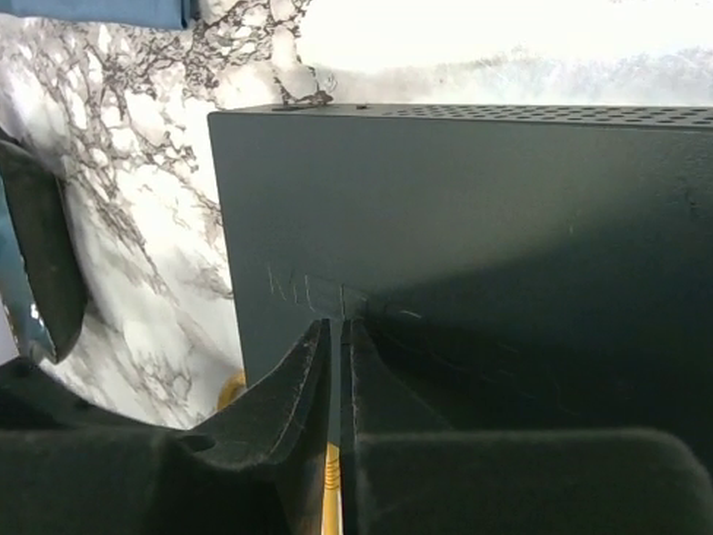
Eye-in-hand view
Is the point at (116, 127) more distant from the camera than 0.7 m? nope
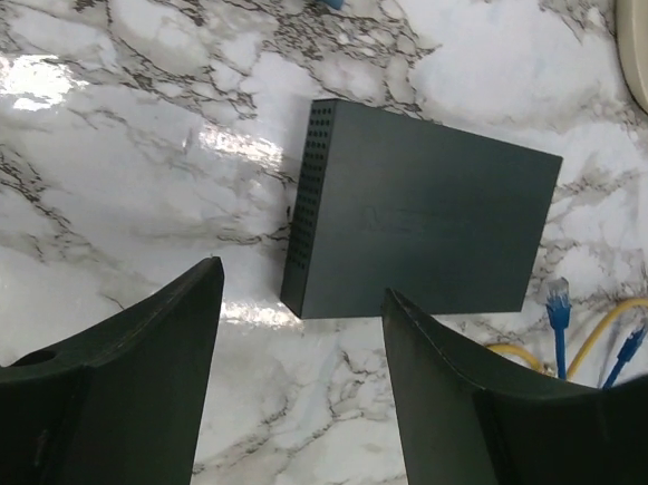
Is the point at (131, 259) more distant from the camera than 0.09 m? yep
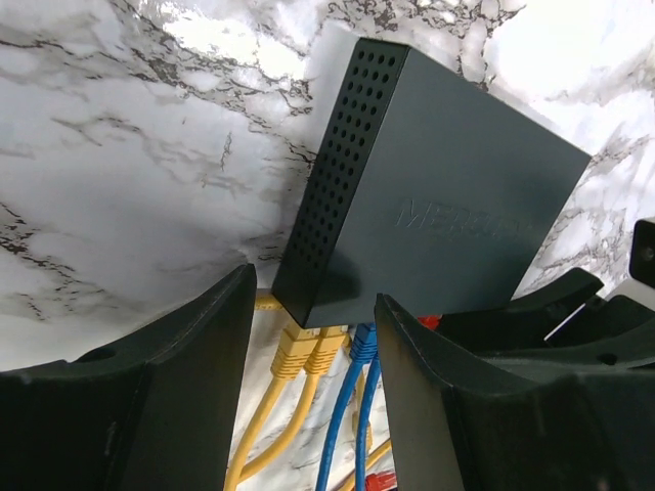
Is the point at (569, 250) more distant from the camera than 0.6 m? nope
